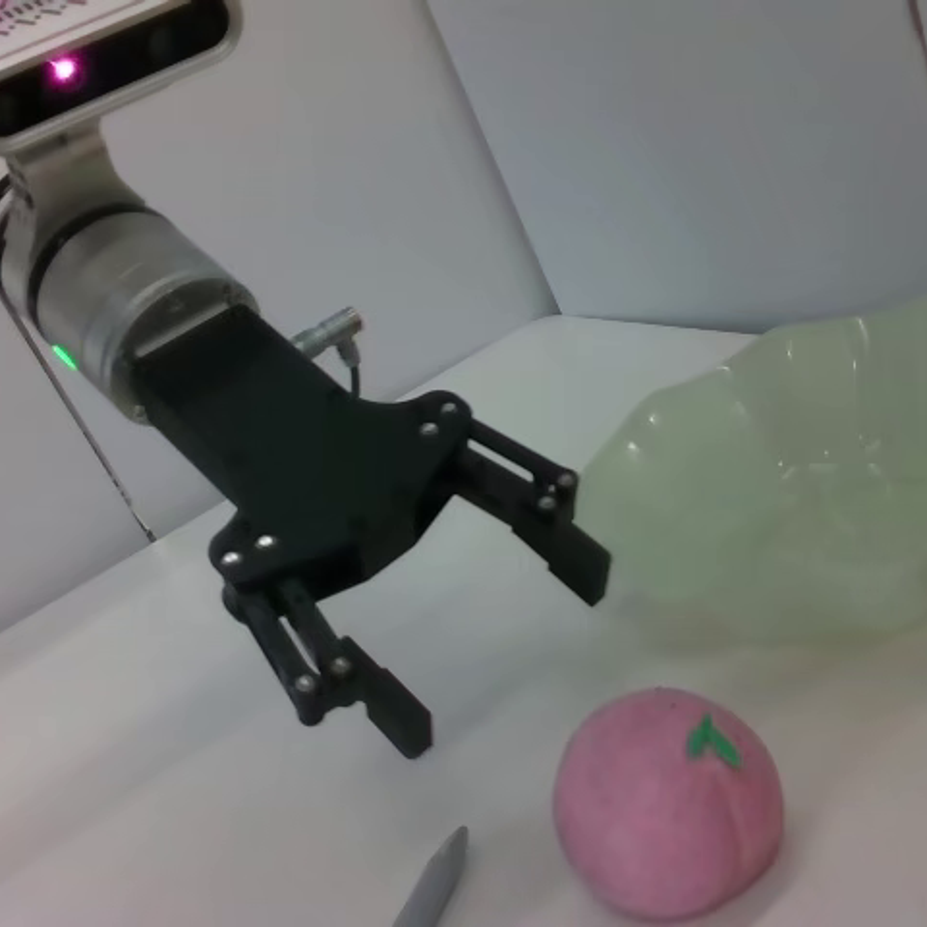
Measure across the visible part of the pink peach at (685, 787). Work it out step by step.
Real size ≈ 6.6 cm
Endpoints: (580, 873), (754, 732)
Size in pixels = sqrt((754 - 580)^2 + (873 - 732)^2) = 224 px
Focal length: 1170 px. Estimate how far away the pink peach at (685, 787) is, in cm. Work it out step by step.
Distance = focal length * real size / size in pixels = 1170 * 6.6 / 224 = 34.5 cm
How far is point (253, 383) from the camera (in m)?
0.36
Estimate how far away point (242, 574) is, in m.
0.33
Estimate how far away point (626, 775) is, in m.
0.34
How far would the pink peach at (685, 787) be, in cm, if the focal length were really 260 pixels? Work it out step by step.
Distance = focal length * real size / size in pixels = 260 * 6.6 / 224 = 7.7 cm
